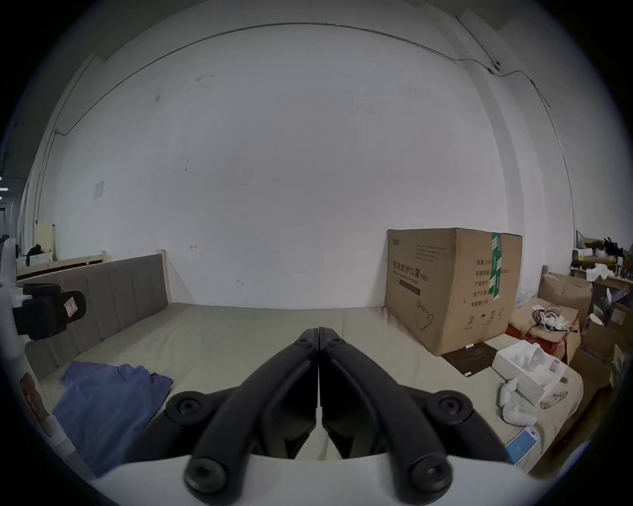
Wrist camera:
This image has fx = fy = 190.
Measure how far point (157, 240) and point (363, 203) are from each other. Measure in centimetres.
around 146.3 centimetres

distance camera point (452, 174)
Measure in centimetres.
around 107.3 centimetres

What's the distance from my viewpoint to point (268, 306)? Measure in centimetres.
around 112.7 centimetres

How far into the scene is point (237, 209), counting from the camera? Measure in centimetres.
around 106.3 centimetres

